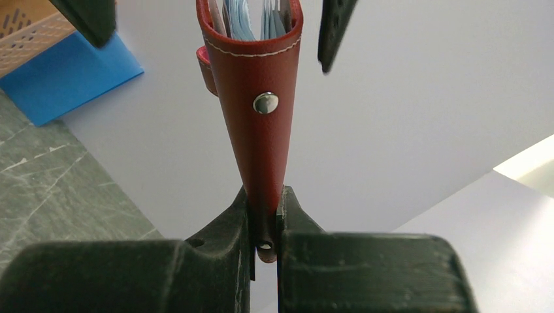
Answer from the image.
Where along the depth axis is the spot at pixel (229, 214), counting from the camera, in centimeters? 9.9
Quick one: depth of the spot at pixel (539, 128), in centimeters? 81.1
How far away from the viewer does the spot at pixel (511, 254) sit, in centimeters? 63.6
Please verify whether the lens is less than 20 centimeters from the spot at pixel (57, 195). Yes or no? No
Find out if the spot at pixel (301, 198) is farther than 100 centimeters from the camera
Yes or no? No
